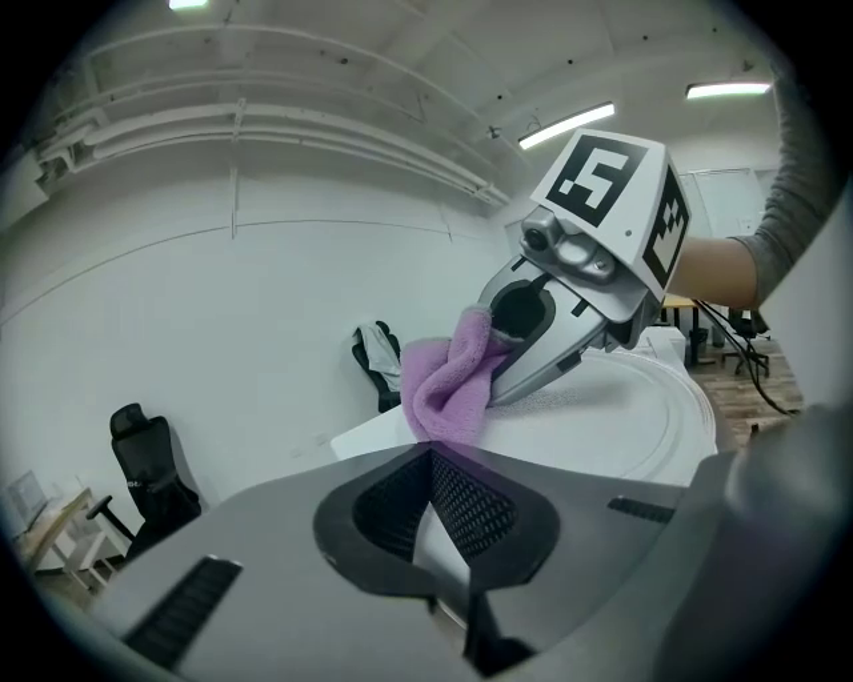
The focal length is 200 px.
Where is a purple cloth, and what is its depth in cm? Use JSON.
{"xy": [445, 377], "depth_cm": 13.2}
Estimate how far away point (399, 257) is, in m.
2.017
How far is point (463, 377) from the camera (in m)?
0.133
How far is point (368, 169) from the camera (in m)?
1.803
